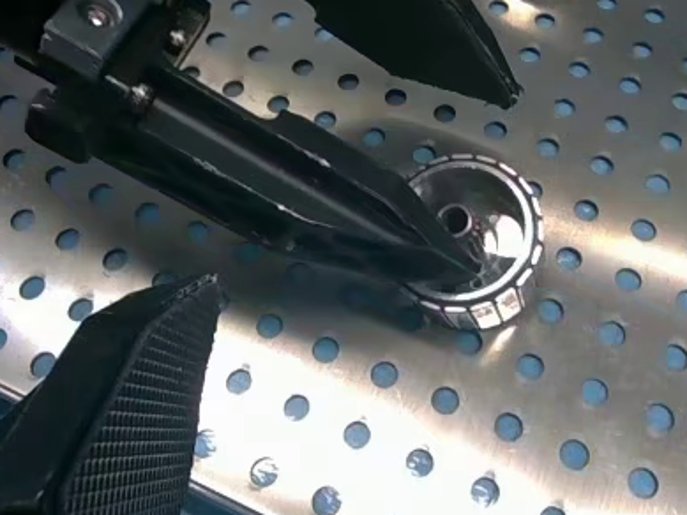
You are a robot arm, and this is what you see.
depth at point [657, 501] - 15.6 cm
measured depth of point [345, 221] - 12.8 cm
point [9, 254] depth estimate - 18.7 cm
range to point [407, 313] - 17.7 cm
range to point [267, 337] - 17.5 cm
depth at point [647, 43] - 21.2 cm
